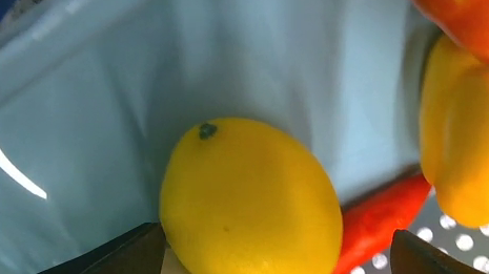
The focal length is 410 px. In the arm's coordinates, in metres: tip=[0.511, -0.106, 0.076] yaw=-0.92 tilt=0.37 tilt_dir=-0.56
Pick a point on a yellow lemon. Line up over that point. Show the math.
Yellow lemon: pixel (251, 215)
Where the gripper would land: (273, 238)
Error right in the picture ≈ -0.008 m
Error up in the picture ≈ 0.019 m
Picture right, in the arm's axes = (cos(yaw), sin(yaw)) = (cos(-0.92), sin(-0.92)) = (0.606, -0.796)
Picture up, in the arm's axes = (-sin(yaw), cos(yaw)) = (0.796, 0.606)
Move = error right · picture right + error up · picture up = -0.008 · (0.606, -0.796) + 0.019 · (0.796, 0.606) = (0.010, 0.018) m
Goal = tip + move = (0.511, -0.106) + (0.010, 0.018) = (0.521, -0.088) m
Length of the move = √(0.010² + 0.018²) = 0.021 m
Lined up already (within 0.02 m)? 0.021 ≥ 0.02, so no
